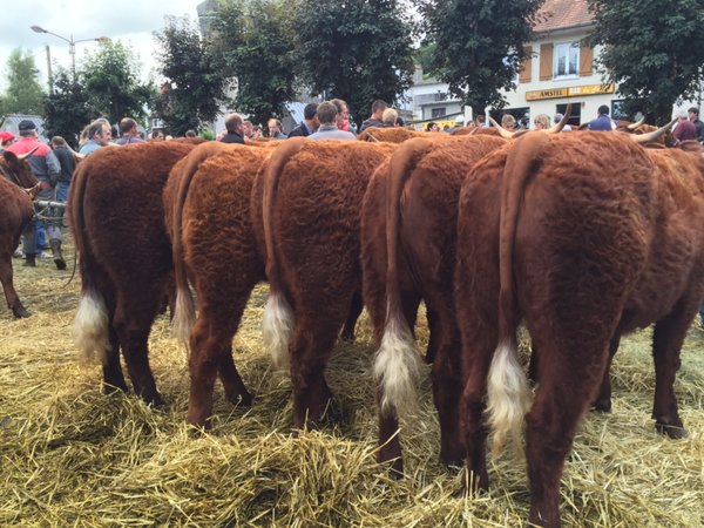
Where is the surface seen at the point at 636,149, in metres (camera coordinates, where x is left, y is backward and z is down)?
(-1.23, -2.54, -0.50)

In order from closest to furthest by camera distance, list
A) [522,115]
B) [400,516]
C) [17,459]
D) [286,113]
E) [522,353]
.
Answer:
[400,516]
[17,459]
[522,353]
[286,113]
[522,115]

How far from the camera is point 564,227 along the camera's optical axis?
7.39 feet

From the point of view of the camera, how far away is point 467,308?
2592mm

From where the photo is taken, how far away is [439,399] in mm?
2971

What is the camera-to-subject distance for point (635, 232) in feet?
7.65

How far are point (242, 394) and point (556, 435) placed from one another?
2136 millimetres

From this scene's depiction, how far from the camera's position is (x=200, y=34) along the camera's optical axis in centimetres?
2130

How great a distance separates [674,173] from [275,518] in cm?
266

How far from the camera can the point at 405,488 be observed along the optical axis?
275cm

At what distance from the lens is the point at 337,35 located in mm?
14602

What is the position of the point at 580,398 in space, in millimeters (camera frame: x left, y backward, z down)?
(-915, -2354, 539)

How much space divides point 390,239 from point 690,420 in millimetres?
2417

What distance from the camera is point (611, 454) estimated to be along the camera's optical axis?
3.16 meters

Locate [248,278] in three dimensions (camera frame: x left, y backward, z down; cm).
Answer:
(59, -334, 8)

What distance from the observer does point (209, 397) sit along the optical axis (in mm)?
3355

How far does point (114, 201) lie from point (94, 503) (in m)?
1.80

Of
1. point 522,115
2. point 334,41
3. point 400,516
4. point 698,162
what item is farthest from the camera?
point 522,115

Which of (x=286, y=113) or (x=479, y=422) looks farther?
(x=286, y=113)

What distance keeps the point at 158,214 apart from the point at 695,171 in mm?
3272

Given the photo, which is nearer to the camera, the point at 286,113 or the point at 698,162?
the point at 698,162

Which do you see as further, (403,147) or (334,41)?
(334,41)

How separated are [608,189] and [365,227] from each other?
1.16 metres
